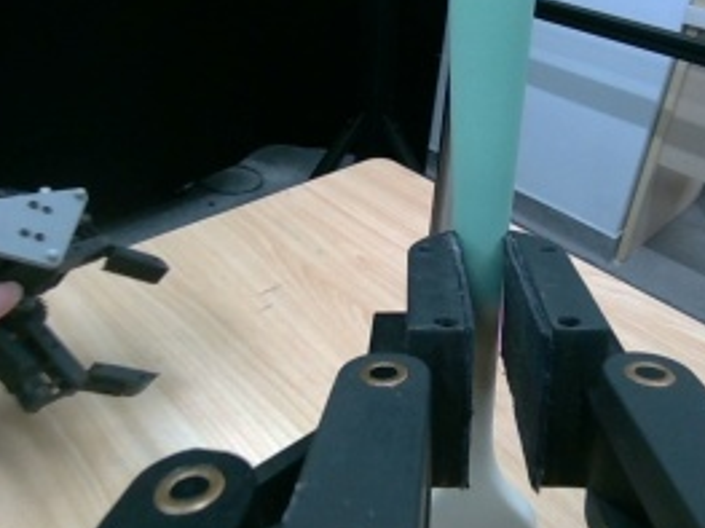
Query: How far from the camera would you say the surface at column 440, row 6 is?
Result: ~149.2 centimetres
Query: Can you tell how much farther the camera is from the surface at column 298, row 210 than from the surface at column 62, row 320?
Result: ~15.2 centimetres
Query: I'd like the distance from the camera to the surface at column 328, row 6.
Result: ~168.5 centimetres
Query: Could you estimate how far the surface at column 489, row 363 is from the camera?
Result: ~11.8 centimetres
Query: The surface at column 46, row 44 — depth?
Result: ~128.0 centimetres
